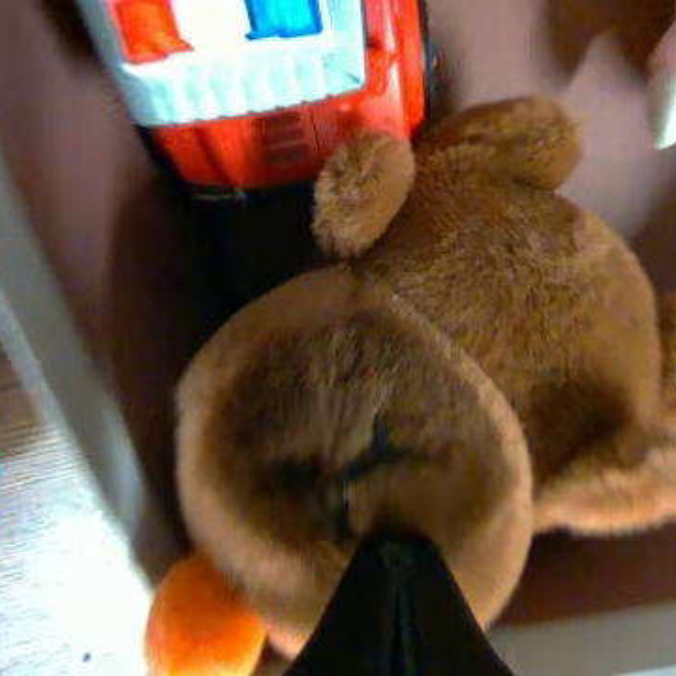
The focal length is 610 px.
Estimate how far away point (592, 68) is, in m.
0.152
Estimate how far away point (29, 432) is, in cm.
19.7
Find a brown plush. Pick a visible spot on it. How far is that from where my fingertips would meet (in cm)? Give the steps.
Where the fingertips would meet: at (398, 555), depth ≈ 9.5 cm
Brown plush: at (483, 337), depth ≈ 10.6 cm
Forward = object depth - fingertip depth = 10.6 - 9.5 = 1.1 cm
Right of the fingertips ≈ 1.5 cm
Down from the fingertips ≈ -3.4 cm
Distance = √(forward² + right² + down²) = √(1.1² + 1.5² + (-3.4)²) = 3.9 cm
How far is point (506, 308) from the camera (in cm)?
10.8
